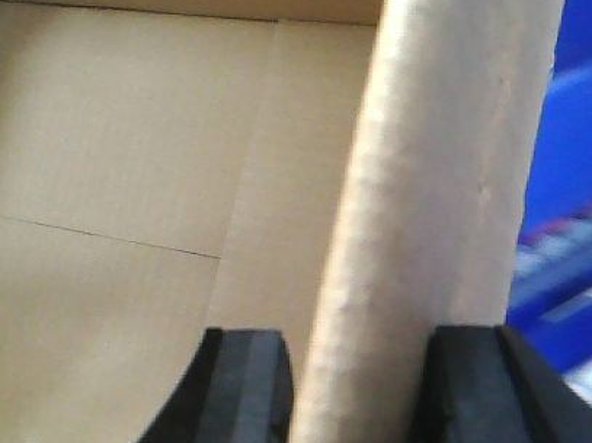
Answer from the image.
Is it more than 20 cm from the camera to pixel (274, 80)? (yes/no) -> yes
camera to pixel (453, 302) distance pls
Use centimetres. -> 12.1 cm
What's the camera's distance to pixel (25, 179) in centimetres? -> 40.2 cm
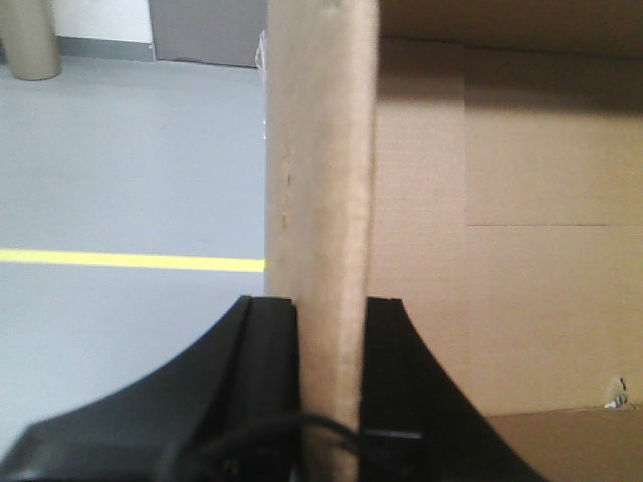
Is it more than 5 cm from the camera to pixel (353, 452)? (yes/no) -> yes
camera to pixel (134, 411) distance pls
Use centimetres. -> 6.6 cm
What's the camera's distance to pixel (410, 65) in centimetres? -> 34.3 cm
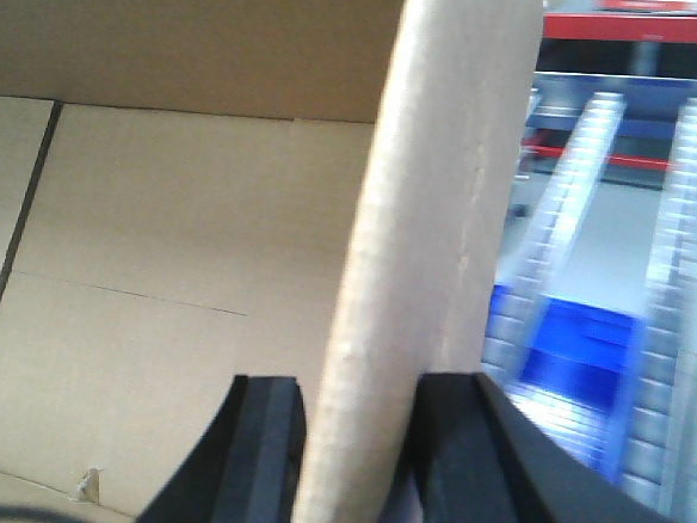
Is it more than 50 cm from the camera to pixel (530, 56)? (yes/no) -> no
camera to pixel (275, 147) distance pls
Use centimetres. -> 36.9 cm
What's the camera's distance to pixel (201, 210) in centimetres? -> 37.6 cm
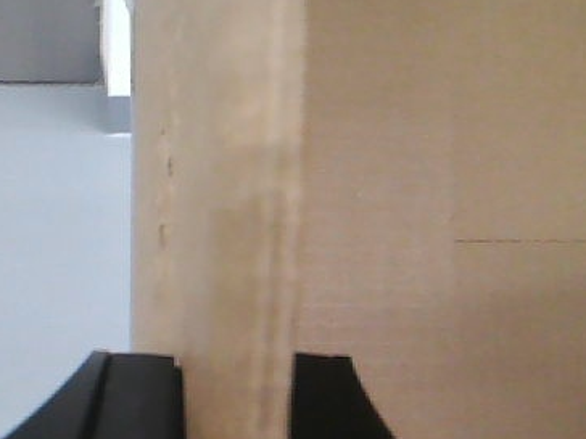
Is it more than 19 cm from the camera to pixel (554, 44)? (yes/no) -> yes
camera to pixel (527, 278) distance pls
Use centimetres. -> 36.9 cm
What's the camera's distance to pixel (240, 81) in centimetres? -> 7.9 cm
